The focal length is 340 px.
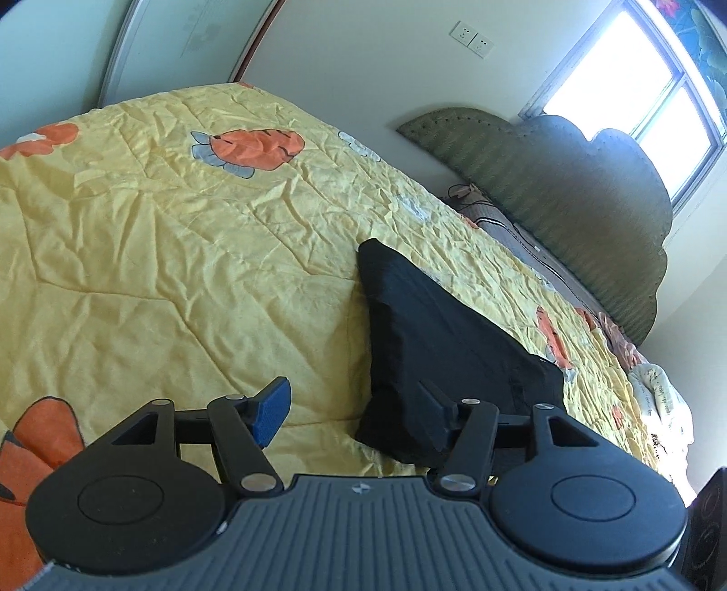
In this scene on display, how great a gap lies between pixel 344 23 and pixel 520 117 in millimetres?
843

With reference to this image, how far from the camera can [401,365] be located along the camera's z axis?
22.4cm

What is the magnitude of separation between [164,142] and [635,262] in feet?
6.990

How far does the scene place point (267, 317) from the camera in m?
0.229

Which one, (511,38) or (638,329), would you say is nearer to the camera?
(511,38)

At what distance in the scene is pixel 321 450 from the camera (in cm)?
18.6

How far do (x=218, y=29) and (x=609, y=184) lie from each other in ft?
5.819

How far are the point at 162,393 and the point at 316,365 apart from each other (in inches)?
4.13

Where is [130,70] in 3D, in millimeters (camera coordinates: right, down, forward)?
(-587, -603, 558)

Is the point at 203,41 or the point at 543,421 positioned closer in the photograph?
the point at 543,421

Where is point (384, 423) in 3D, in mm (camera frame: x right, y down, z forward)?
(15, 70, 195)

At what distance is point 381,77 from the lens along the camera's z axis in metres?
1.159

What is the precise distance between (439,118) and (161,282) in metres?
1.347

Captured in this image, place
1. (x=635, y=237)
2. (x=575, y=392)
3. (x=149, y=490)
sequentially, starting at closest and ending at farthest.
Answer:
1. (x=149, y=490)
2. (x=575, y=392)
3. (x=635, y=237)

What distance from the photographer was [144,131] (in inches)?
10.52

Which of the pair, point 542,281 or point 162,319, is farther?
point 542,281

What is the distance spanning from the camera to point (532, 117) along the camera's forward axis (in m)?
1.149

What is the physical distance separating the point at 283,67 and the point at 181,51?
55.8 cm

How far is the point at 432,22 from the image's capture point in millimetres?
983

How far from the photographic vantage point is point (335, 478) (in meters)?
0.062

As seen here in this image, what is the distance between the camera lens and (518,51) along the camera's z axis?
1.003 metres

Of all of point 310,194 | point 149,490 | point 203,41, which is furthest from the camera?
point 203,41

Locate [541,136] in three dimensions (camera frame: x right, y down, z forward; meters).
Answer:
(0.787, -0.728, 1.179)
